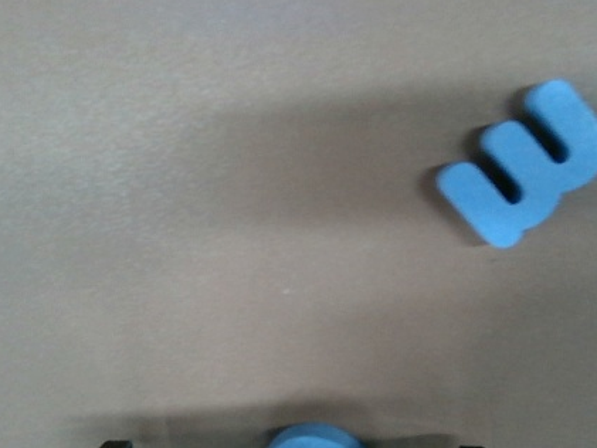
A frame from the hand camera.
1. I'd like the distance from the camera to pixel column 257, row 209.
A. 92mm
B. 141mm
B
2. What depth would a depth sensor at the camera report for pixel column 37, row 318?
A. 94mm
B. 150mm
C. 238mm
B
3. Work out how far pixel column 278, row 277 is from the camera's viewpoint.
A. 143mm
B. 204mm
A
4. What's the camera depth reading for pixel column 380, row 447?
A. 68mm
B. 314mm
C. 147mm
C
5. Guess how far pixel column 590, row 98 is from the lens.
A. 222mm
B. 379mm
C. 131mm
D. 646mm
C
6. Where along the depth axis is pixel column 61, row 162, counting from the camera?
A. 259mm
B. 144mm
B
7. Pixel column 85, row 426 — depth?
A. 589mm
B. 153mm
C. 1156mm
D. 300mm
B
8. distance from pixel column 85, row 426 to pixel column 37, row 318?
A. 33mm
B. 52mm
A
